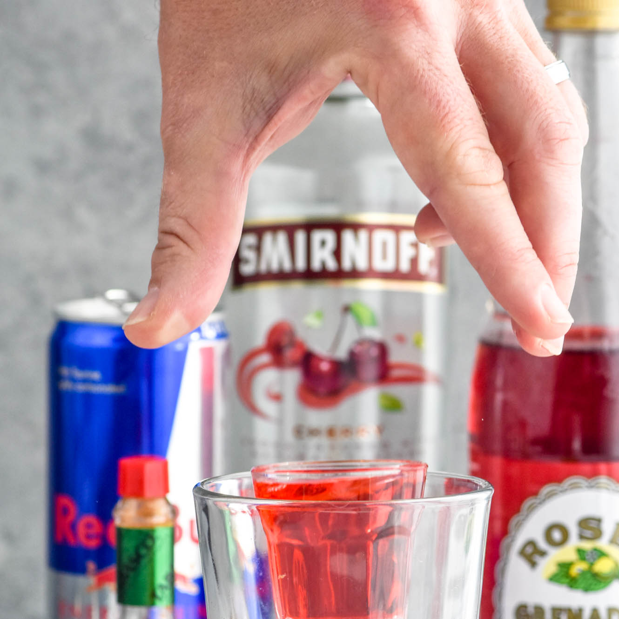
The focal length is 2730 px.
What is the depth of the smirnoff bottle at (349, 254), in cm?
102.4
